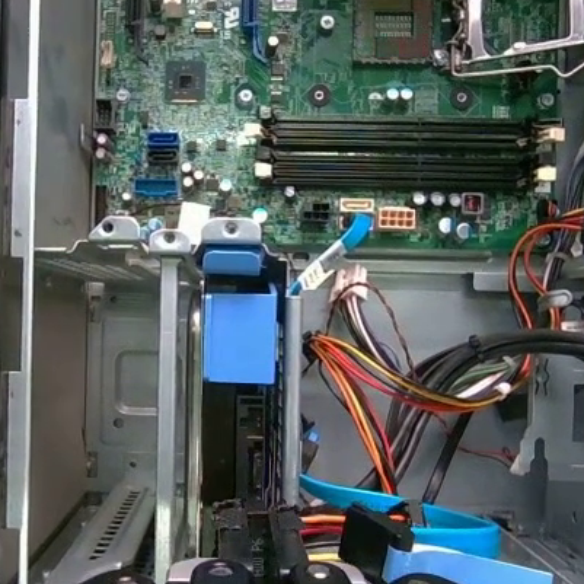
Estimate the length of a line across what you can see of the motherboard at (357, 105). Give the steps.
Physical span ≈ 24.3 cm
Opposite edges: (97, 102), (559, 109)
Apparent span = sqrt((559 - 97)^2 + (109 - 102)^2) = 462 px
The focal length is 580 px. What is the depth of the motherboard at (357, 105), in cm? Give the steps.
Distance = focal length * physical span / apparent span = 580 * 24.3 / 462 = 30.5 cm
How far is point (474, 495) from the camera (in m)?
0.317
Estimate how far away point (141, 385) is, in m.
0.325
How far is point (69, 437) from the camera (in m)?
0.280
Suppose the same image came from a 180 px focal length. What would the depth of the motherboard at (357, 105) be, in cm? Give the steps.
Distance = focal length * physical span / apparent span = 180 * 24.3 / 462 = 9.5 cm
